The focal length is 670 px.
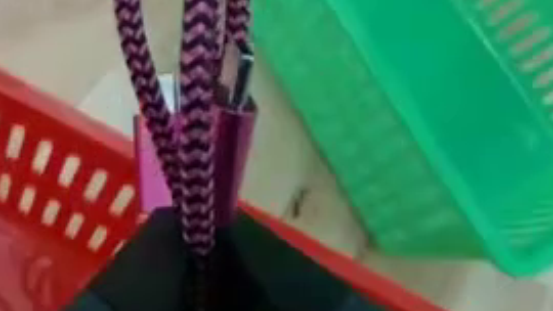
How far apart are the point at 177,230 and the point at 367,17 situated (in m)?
0.18

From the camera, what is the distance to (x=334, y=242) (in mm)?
218

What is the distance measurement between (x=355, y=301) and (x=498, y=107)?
0.20m

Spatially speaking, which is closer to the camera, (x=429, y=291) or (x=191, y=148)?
(x=191, y=148)

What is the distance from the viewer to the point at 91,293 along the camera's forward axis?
0.07 m

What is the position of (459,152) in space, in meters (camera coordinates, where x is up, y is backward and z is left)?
(0.001, -0.249, -0.062)

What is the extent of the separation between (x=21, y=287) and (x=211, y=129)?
10.4cm

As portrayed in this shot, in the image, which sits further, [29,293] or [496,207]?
[496,207]

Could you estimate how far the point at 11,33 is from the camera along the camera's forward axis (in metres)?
0.20

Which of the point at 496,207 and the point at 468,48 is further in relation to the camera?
the point at 468,48

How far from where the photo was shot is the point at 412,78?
0.828ft

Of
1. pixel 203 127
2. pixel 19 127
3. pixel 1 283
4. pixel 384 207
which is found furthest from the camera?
pixel 384 207

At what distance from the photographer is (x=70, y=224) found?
0.571ft

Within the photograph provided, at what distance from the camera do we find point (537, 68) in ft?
0.86

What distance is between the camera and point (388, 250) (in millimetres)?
219

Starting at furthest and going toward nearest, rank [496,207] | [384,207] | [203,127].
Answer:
1. [496,207]
2. [384,207]
3. [203,127]

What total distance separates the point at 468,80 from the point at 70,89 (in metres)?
0.15

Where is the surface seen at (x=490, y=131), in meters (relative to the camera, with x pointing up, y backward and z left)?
(0.009, -0.258, -0.075)

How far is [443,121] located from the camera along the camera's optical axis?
0.25 m

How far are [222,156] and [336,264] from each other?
63 millimetres

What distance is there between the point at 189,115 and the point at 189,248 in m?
0.02

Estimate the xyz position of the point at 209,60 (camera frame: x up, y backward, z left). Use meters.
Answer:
(0.014, -0.095, 0.010)

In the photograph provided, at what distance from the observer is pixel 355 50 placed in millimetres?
181
